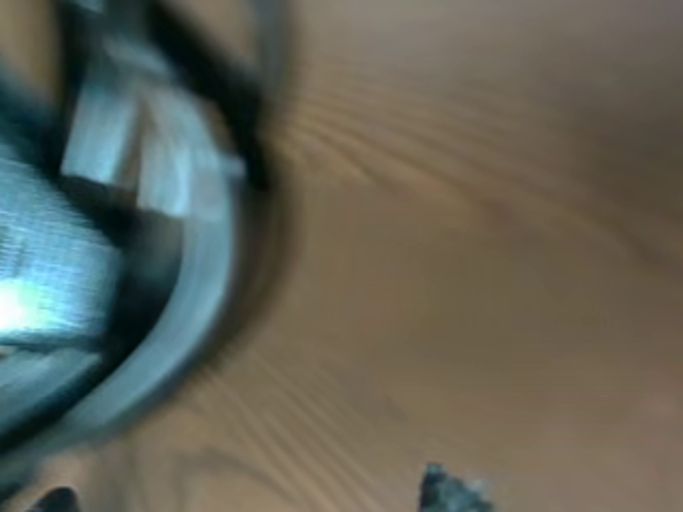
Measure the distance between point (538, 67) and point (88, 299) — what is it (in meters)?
0.376

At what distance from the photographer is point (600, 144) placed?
36.8 cm

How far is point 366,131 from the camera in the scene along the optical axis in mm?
483

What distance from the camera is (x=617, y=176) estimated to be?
1.159 feet

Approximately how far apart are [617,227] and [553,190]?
1.62 inches

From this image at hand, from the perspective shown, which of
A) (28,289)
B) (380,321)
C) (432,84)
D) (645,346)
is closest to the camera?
(28,289)

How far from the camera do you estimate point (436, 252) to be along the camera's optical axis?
0.391 m

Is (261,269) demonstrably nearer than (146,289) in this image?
No

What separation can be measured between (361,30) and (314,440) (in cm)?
32.3

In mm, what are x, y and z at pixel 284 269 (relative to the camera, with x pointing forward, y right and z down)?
(458, -38, 9)

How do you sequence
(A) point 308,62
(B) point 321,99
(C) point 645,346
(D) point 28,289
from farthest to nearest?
(A) point 308,62
(B) point 321,99
(C) point 645,346
(D) point 28,289

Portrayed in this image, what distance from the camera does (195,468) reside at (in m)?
0.411

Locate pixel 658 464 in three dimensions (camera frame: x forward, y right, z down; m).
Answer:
(0.276, 0.118, 0.079)

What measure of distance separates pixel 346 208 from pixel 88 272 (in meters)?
0.365

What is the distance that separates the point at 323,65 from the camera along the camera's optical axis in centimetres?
55.5

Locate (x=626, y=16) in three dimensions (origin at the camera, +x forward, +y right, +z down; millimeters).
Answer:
(402, 148, -127)

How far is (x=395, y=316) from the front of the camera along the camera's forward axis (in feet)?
1.263

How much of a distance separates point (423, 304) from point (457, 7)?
0.225 metres

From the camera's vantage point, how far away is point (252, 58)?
2.069ft

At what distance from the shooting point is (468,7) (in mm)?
486

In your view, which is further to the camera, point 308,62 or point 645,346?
point 308,62

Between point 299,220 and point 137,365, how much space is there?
38.1 cm

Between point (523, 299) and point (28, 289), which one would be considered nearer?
point (28, 289)
